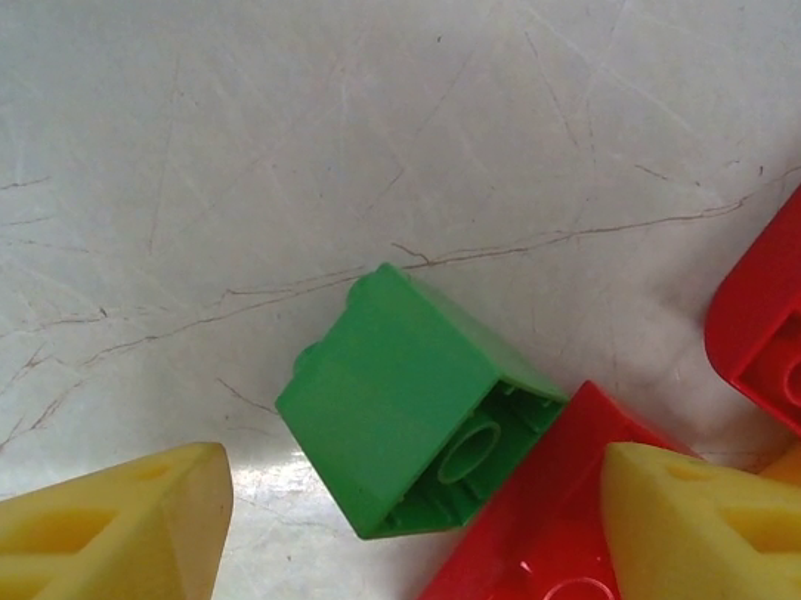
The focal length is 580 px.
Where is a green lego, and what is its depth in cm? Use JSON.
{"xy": [414, 410], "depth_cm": 8.4}
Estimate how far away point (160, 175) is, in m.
0.10
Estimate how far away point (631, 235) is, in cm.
10.9
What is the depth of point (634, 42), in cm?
10.4
